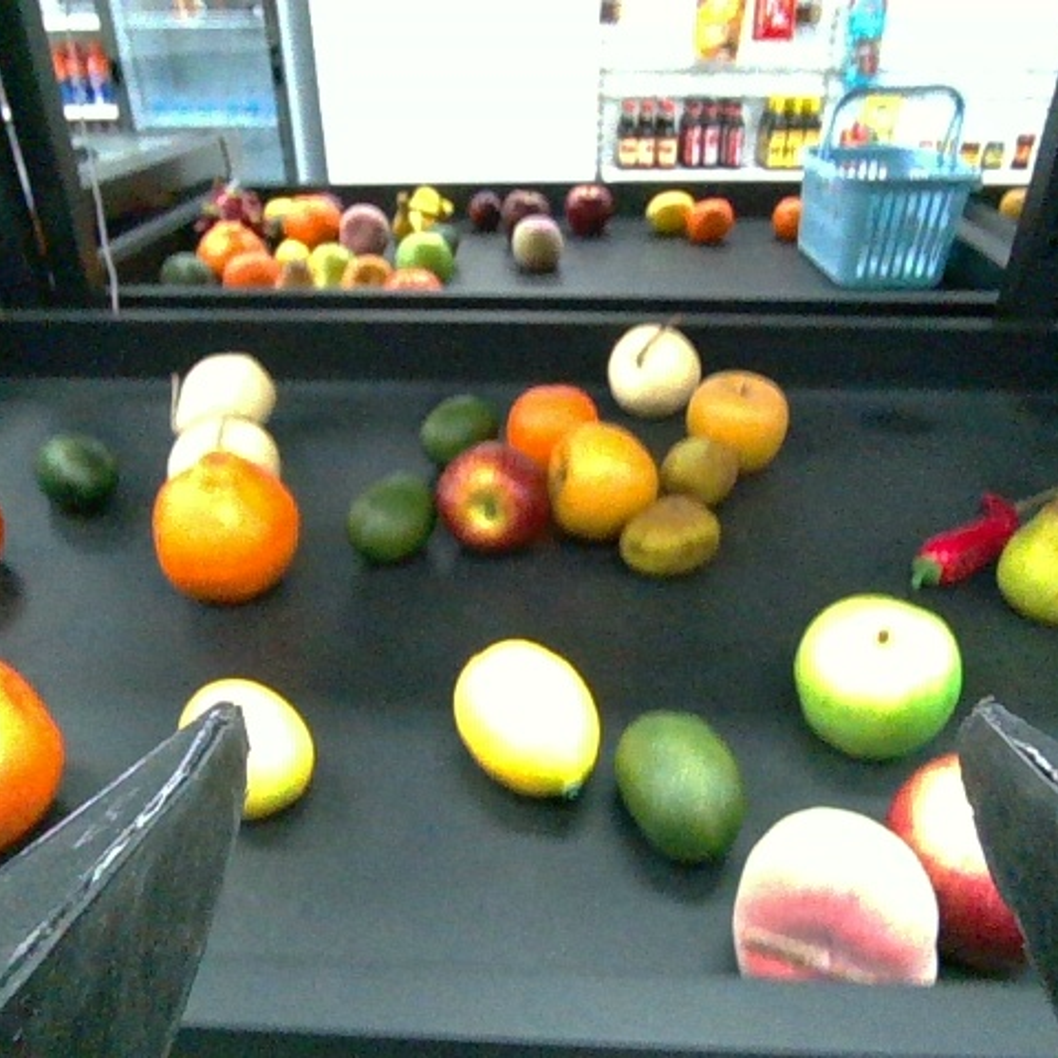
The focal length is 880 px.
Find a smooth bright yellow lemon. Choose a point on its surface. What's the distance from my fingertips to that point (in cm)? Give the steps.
Where the fingertips would meet: at (593, 737), depth ~ 10.0 cm
Smooth bright yellow lemon: at (525, 715), depth ~ 44.6 cm
Forward = object depth - fingertip depth = 44.6 - 10.0 = 34.6 cm
Right of the fingertips ~ -0.7 cm
Down from the fingertips ~ 6.6 cm
Total distance = sqrt(forward**2 + right**2 + down**2) = sqrt(34.6**2 + (-0.7)**2 + 6.6**2) = 35.2 cm
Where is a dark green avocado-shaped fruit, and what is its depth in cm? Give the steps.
Position in the image: (679, 781)
Edge pixels: (646, 715), (718, 859)
Size in pixels = sqrt((718 - 646)**2 + (859 - 715)**2) = 161 px
True size ~ 7.8 cm
Distance from the camera = focal length * true size / size in pixels = 880 * 7.8 / 161 = 42.6 cm
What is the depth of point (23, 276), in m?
1.051
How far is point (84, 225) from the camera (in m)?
1.073
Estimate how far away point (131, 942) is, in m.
0.076
